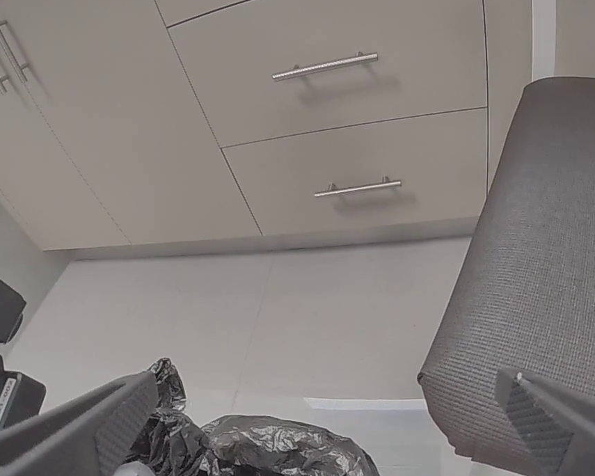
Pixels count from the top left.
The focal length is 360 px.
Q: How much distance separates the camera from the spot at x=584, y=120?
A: 22.8 centimetres
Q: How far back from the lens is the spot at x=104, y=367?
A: 78.1 centimetres
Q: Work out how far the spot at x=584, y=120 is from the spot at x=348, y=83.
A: 33.8 centimetres
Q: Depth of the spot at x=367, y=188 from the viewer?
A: 61.1 centimetres
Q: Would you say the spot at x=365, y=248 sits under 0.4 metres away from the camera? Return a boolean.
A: False
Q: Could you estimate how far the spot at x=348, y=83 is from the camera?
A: 49.4 centimetres
